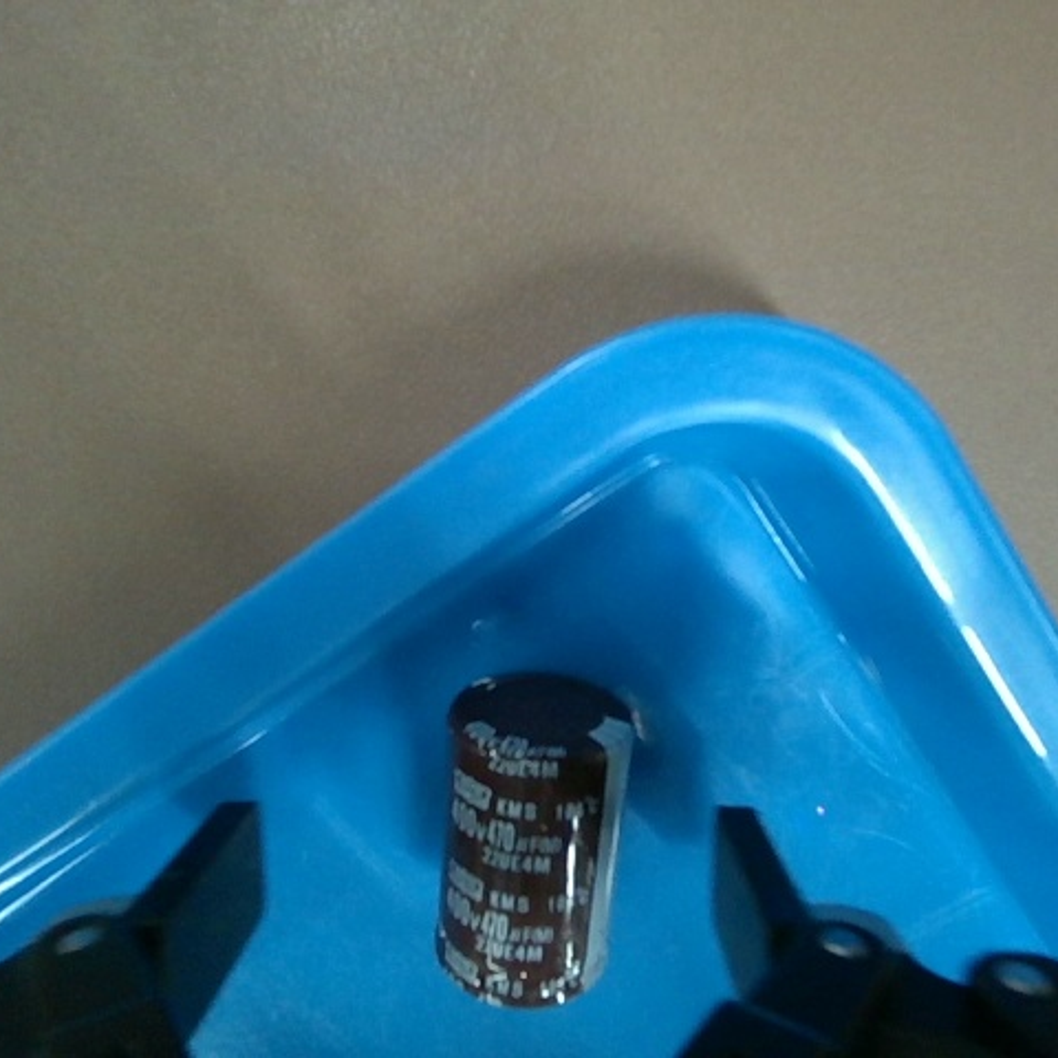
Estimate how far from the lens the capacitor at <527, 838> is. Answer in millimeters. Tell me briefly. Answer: From the viewpoint of this photo, the capacitor at <527, 838> is 126 mm away.
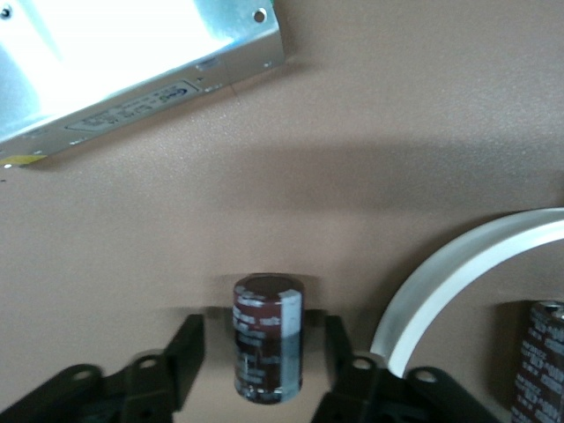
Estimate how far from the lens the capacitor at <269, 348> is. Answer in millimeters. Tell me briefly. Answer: From the viewpoint of this photo, the capacitor at <269, 348> is 128 mm away.
